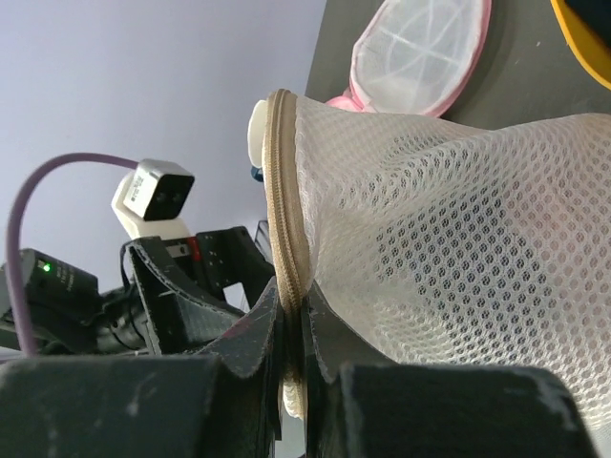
Operator: Distance of the laundry bag at column 458, row 286 from the lens?
a) 16.1 cm
b) 3.6 cm
c) 7.6 cm
Robot: a)
Operator: Is the spot at pixel column 25, row 300 more in the foreground than the spot at pixel column 446, row 92?
a) No
b) Yes
Robot: b)
Operator: Which one is more in the foreground, the spot at pixel column 211, row 277 or the spot at pixel column 587, row 313?
a) the spot at pixel column 587, row 313
b) the spot at pixel column 211, row 277
Robot: a)
Operator: the depth at the spot at pixel column 259, row 23?
a) 34.4 cm
b) 21.4 cm
c) 55.1 cm
Robot: c)
Operator: How far does the camera sit from the spot at pixel column 454, row 296?
a) 16.0 cm
b) 61.7 cm
c) 8.2 cm
d) 31.4 cm
Robot: a)
Operator: what is distance of the spot at pixel column 215, row 55 to the camera
a) 111.7 cm
b) 55.2 cm
Robot: b)
